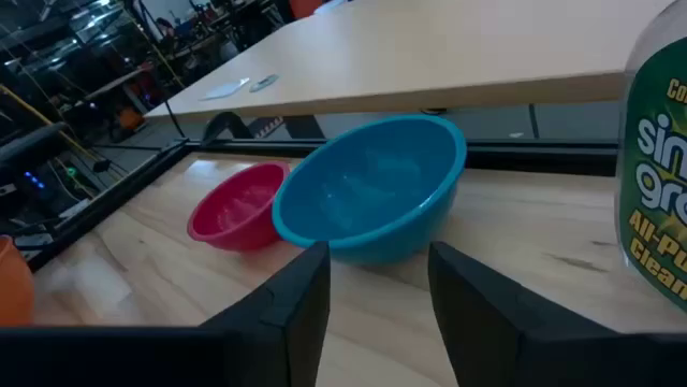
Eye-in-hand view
camera proximity the spot at (609,189) vs the blue bowl near (369,199) = The spot at (609,189)
the spot at (295,158) z distance from camera = 49.3 cm
distance the blue bowl near (369,199) to the spot at (609,189) = 18.4 cm
the spot at (239,268) depth estimate = 34.8 cm
dist the spot at (295,158) to the spot at (239,268) = 19.5 cm
